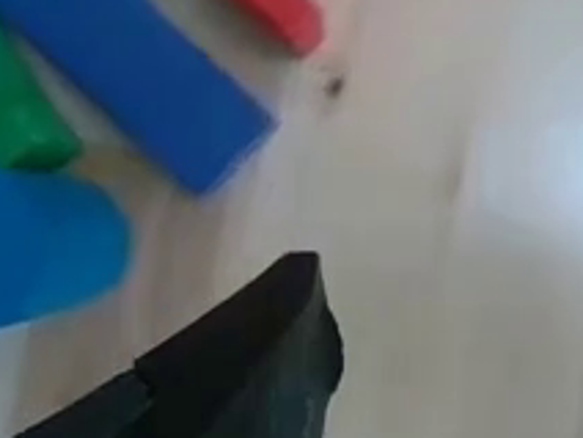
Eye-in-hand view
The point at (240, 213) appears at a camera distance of 21.5cm.
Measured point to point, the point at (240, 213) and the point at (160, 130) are 2.8cm apart.
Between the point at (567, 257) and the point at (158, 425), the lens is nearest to the point at (158, 425).
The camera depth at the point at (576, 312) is 20.8cm.
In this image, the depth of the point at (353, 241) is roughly 21.3cm.
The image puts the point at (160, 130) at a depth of 20.0cm.
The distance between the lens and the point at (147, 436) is 6.7cm.
